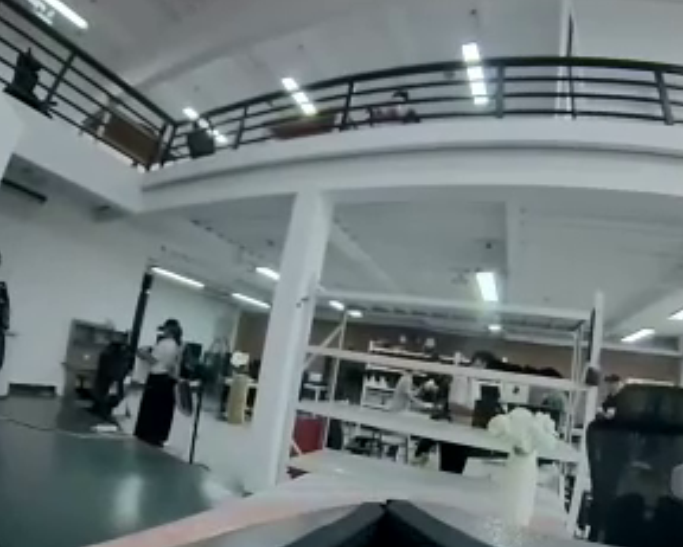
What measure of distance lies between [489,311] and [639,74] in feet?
7.753

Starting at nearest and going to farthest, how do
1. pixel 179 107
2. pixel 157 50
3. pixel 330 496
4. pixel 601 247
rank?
pixel 330 496 → pixel 601 247 → pixel 157 50 → pixel 179 107

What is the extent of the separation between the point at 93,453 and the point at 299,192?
2.808 meters

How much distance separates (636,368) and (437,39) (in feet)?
20.442

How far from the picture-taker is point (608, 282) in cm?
353.9

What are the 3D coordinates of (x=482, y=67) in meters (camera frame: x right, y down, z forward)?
(1.134, -1.769, 2.688)

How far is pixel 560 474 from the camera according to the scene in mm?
1953

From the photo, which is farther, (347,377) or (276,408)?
(347,377)

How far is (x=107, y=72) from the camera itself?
3504 millimetres

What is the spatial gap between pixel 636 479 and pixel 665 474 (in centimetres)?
10.4

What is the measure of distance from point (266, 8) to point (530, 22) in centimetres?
364.8

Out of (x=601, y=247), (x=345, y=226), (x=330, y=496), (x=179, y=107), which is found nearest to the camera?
(x=330, y=496)

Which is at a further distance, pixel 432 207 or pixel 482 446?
pixel 432 207

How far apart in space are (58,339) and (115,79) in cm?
319.0

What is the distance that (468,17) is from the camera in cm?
454.5

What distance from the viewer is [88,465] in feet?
7.437

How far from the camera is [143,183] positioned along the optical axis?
12.879ft

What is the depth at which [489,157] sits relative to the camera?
2233 millimetres

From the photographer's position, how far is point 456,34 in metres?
4.885

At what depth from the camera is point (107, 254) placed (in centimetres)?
460.1

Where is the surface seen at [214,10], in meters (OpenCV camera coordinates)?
(-2.060, -4.164, 4.993)

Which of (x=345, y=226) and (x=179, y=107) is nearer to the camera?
(x=345, y=226)

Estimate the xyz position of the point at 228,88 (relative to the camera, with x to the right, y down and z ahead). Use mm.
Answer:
(-2376, -3861, 7083)
